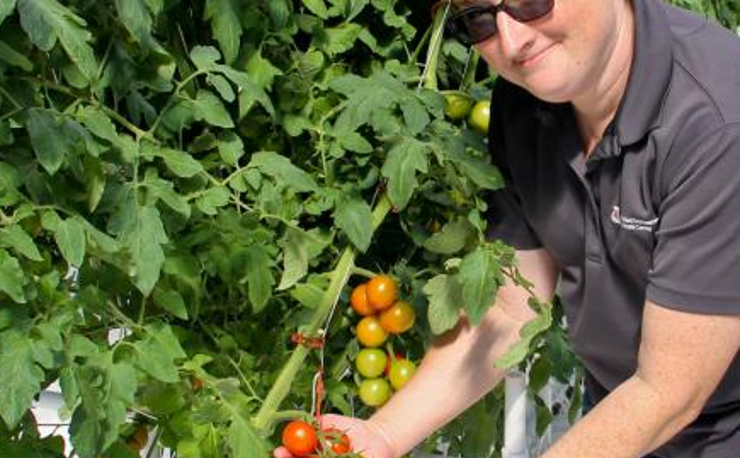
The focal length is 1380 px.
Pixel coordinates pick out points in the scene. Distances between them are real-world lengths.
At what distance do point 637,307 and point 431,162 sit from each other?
0.33 metres

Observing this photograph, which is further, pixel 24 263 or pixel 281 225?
pixel 281 225

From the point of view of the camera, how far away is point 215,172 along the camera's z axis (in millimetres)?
1706

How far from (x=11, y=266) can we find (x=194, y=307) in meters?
0.45

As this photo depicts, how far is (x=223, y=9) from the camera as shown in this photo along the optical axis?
4.94ft

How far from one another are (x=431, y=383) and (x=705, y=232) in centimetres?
49

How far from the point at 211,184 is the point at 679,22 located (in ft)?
1.81

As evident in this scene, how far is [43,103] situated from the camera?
1.26 m

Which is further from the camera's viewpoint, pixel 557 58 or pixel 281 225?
pixel 281 225

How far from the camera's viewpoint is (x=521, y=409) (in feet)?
7.05

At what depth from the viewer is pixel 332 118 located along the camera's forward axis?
5.76ft

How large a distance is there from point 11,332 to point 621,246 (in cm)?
65

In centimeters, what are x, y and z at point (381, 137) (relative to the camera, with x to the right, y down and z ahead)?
(1, -11, 158)

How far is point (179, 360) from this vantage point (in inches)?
61.0

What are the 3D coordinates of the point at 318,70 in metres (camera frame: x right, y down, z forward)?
(-0.06, -0.20, 1.74)

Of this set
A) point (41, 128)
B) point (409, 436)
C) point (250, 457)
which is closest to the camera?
point (41, 128)

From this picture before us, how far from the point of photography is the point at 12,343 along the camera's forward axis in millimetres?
1153

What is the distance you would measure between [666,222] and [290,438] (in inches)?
19.2

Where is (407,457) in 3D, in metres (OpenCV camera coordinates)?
(0.05, 0.31, 1.87)

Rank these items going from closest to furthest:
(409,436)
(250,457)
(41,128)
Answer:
(41,128) → (250,457) → (409,436)

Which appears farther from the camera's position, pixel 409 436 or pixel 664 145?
pixel 409 436

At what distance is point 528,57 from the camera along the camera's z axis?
1.36 metres

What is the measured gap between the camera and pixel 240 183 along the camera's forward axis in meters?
1.52
